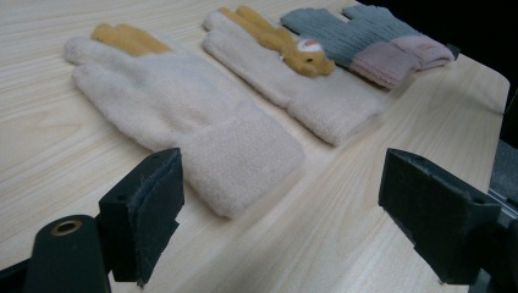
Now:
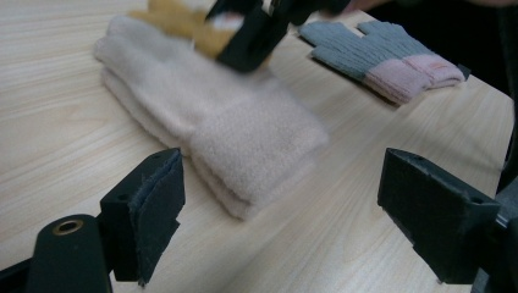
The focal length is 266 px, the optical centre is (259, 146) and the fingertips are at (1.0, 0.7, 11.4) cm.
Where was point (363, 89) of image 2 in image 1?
[350, 75]
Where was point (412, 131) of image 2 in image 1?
[403, 114]
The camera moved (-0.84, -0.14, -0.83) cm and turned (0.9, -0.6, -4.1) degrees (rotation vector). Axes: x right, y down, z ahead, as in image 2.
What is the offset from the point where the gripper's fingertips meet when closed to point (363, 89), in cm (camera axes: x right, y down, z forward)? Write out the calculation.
In image 1: (350, 75)
Lens distortion: small
Corrected for the turn = (350, 75) rotated by (-0.9, 0.6, 4.1) degrees = (357, 86)
Shift in x = 357 - 363 = -6 px, too small to triangulate
Estimated depth ≈ 28.5 cm
Right of the camera = (x - centre x) × depth / focal length = (363 - 259) × 28.5 / 266 = 11.1 cm
Down from the camera = (y - centre y) × depth / focal length = (89 - 146) × 28.5 / 266 = -6.1 cm
From the fingertips = (right, down, depth) - fingertips = (11.1, -6.1, 28.5) - (1.0, 0.7, 11.4) = (10.1, -6.8, 17.1) cm
Between the fingers? no
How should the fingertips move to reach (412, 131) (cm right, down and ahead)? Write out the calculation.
In image 1: (403, 114)
Lens distortion: small
Corrected for the turn = (403, 114) rotated by (-0.9, 0.6, 4.1) degrees = (408, 129)
Shift in x = 408 - 412 = -4 px, too small to triangulate
Estimated depth ≈ 25.8 cm
Right of the camera ≈ 15.0 cm
Down from the camera ≈ -1.5 cm
From the fingertips = (right, down, depth) - fingertips = (15.0, -1.5, 25.8) - (1.0, 0.7, 11.4) = (14.0, -2.2, 14.4) cm
Between the fingers? no
